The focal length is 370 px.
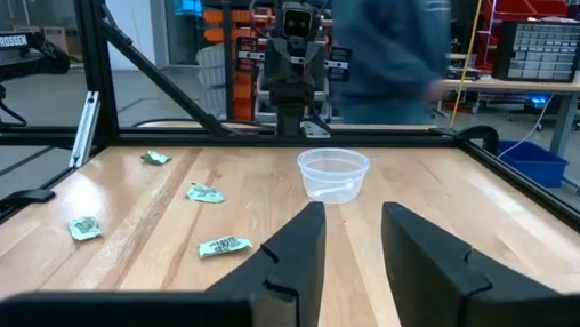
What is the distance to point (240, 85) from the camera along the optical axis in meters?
2.535

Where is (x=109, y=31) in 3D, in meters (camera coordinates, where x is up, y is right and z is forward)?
(0.236, -0.322, 0.671)

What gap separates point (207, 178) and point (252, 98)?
2000 millimetres

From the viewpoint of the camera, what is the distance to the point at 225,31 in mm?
2403

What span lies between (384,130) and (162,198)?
49.1 cm

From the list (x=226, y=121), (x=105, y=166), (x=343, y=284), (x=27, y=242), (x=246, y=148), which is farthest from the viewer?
(x=226, y=121)

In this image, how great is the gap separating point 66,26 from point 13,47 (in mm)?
5122

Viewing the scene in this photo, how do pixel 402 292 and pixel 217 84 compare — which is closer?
pixel 402 292

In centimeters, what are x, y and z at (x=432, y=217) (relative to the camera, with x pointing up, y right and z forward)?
(-7.3, 19.2, 48.6)

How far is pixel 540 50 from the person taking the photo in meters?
2.255

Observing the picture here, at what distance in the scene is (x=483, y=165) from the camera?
0.670 m

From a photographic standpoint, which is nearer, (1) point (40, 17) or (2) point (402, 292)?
(2) point (402, 292)

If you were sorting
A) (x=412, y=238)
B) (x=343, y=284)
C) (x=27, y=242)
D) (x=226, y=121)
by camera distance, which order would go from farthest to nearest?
(x=226, y=121) → (x=27, y=242) → (x=343, y=284) → (x=412, y=238)

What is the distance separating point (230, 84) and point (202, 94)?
30.9 cm

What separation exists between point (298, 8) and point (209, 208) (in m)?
0.333

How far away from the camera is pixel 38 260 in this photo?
0.402 m

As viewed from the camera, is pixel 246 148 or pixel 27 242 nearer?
pixel 27 242

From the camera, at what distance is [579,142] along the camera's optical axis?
3.459 metres

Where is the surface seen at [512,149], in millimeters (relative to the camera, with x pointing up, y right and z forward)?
(104, 1625, 2570)

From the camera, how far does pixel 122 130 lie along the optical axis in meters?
0.776

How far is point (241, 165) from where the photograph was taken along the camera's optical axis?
66.0cm

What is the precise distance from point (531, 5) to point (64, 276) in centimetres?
423.4

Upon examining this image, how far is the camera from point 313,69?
1.921 ft
